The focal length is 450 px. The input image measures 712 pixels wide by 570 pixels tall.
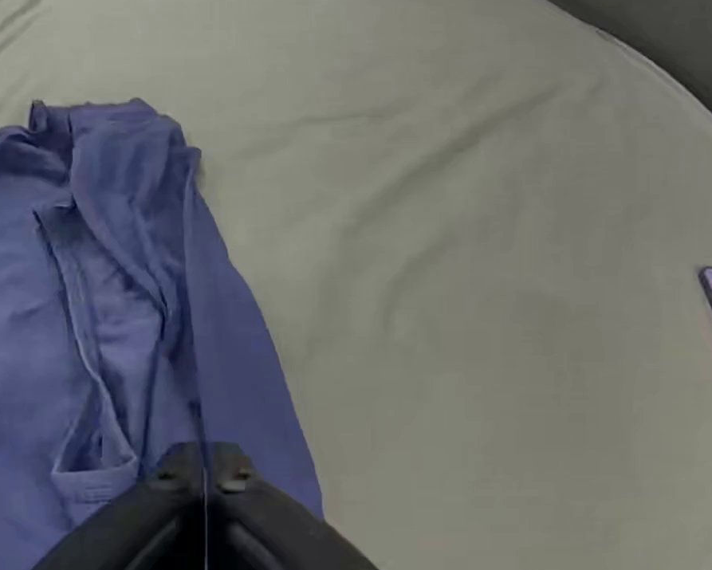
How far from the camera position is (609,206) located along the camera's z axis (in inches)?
15.31

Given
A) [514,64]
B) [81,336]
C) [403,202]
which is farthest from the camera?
[514,64]

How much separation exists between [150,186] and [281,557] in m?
0.273

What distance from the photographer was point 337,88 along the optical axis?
45.0cm

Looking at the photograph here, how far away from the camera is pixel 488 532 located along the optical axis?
0.216 meters

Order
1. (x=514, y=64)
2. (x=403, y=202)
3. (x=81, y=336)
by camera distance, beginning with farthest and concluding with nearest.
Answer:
(x=514, y=64), (x=403, y=202), (x=81, y=336)

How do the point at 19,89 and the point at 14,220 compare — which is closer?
the point at 14,220

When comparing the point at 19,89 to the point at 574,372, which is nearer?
the point at 574,372

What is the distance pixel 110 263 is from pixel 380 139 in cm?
25.7

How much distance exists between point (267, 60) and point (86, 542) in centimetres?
52.2

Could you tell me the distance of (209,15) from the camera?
56.6 centimetres

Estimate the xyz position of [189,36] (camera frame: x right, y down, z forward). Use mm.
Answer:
(-205, -335, 515)

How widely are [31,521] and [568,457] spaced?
0.943ft

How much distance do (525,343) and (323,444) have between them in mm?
144

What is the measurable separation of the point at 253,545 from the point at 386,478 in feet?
0.542

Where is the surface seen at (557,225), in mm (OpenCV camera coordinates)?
(170, -45, 360)

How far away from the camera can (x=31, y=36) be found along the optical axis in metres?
0.513

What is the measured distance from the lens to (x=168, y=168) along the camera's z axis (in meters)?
0.298

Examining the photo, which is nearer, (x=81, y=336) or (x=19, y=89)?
(x=81, y=336)

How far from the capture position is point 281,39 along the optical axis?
20.47 inches

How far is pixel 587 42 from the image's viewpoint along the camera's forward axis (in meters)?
0.672

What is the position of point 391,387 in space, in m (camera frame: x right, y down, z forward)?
(0.022, 0.057, 0.257)

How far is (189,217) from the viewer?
273mm
